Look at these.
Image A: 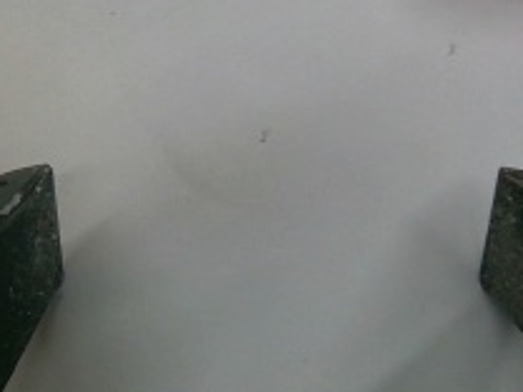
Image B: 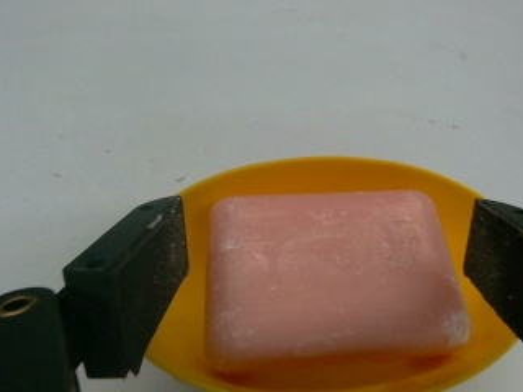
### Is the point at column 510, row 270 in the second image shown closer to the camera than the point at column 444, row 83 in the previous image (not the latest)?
Yes

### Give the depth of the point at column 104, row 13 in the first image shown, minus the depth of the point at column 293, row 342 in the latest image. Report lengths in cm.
3cm

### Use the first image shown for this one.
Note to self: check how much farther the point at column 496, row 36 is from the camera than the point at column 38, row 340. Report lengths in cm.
Roughly 4cm

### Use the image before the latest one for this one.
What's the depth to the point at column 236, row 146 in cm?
Roughly 11cm

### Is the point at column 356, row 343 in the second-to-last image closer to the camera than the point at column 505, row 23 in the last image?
Yes

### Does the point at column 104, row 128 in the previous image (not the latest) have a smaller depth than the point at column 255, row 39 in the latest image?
Yes

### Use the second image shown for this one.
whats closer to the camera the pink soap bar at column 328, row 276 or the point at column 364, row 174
The pink soap bar at column 328, row 276

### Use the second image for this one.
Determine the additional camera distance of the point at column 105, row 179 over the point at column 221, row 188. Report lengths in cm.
Roughly 7cm

